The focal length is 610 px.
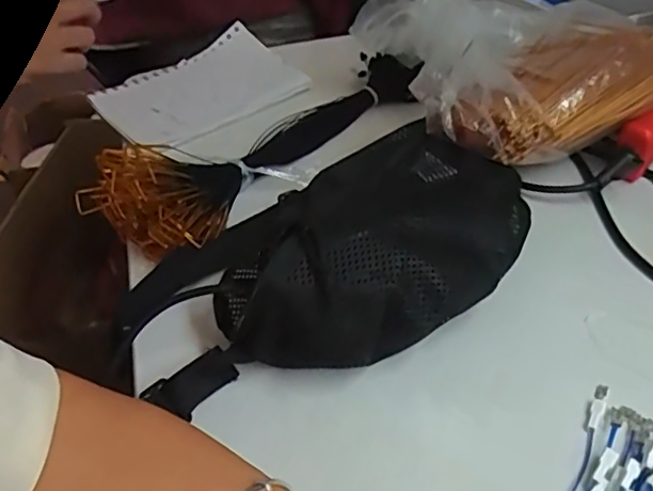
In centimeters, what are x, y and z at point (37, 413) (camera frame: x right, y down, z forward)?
(-13.4, 7.8, 28.2)

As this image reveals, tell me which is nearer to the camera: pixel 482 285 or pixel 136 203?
pixel 482 285

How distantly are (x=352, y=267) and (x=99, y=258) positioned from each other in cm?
90.8

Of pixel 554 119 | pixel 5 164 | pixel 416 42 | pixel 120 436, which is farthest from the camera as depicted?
pixel 5 164

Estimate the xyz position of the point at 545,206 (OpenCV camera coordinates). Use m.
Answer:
(0.183, -0.033, 0.509)

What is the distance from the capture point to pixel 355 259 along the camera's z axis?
1.139 ft

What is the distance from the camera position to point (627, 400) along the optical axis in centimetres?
35.9

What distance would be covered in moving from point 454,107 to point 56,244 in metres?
0.912

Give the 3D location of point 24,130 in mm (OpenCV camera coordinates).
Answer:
(-751, -285, 1513)

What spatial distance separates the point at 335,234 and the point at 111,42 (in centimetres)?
84.8

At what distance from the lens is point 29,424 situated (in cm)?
27.7

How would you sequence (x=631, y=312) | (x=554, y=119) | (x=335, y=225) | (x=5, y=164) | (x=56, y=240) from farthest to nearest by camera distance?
(x=5, y=164) > (x=56, y=240) > (x=554, y=119) > (x=631, y=312) > (x=335, y=225)

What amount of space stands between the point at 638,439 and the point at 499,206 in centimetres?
17.2

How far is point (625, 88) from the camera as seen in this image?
0.477 m

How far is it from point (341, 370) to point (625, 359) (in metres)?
0.179

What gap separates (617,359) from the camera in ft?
1.262

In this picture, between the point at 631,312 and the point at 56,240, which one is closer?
the point at 631,312

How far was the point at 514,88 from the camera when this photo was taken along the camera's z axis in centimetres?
47.9

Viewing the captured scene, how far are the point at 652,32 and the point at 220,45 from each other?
461 millimetres

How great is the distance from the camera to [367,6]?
0.600 metres

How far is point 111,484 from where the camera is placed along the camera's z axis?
0.897 ft

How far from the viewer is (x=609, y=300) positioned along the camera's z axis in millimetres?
423

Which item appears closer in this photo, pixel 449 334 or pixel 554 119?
pixel 449 334
